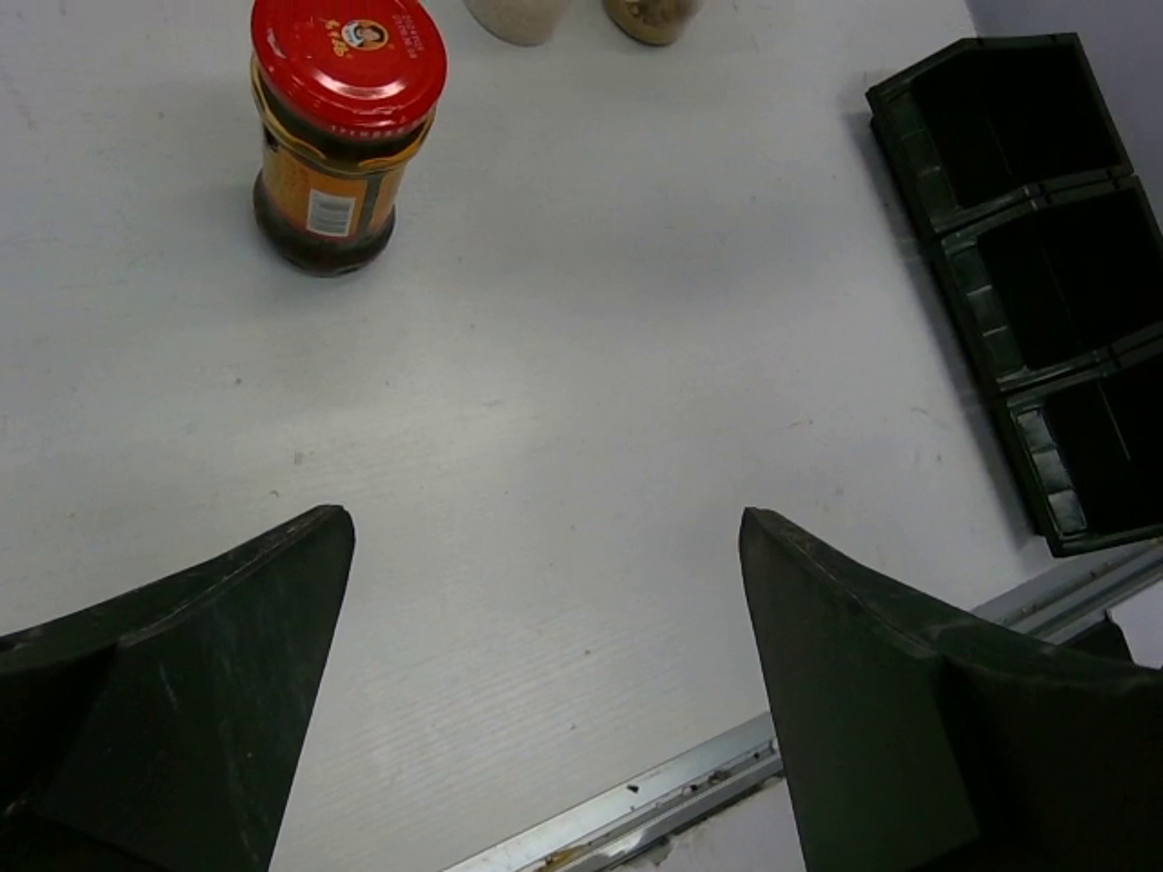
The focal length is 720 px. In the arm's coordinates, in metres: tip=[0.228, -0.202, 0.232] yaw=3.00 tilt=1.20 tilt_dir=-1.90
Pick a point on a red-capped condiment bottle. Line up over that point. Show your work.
Red-capped condiment bottle: at (349, 73)
Where the gripper would land: (366, 590)
Gap right in the image ≈ -0.042 m
Gap up in the image ≈ 0.163 m
Image right, in the arm's axes = (cos(yaw), sin(yaw)) = (cos(3.00), sin(3.00)) = (-0.990, 0.141)
Image up, in the arm's axes = (-sin(yaw), cos(yaw)) = (-0.141, -0.990)
Move = gap right * image right + gap up * image up = -0.042 * (-0.990, 0.141) + 0.163 * (-0.141, -0.990) = (0.019, -0.167) m
New position = tip + move = (0.228, -0.202) + (0.019, -0.167) = (0.247, -0.369) m
Length of the move = sqrt(0.019^2 + (-0.167)^2) = 0.168 m
Already lined up (within 0.02 m)? 0.168 >= 0.02, so no
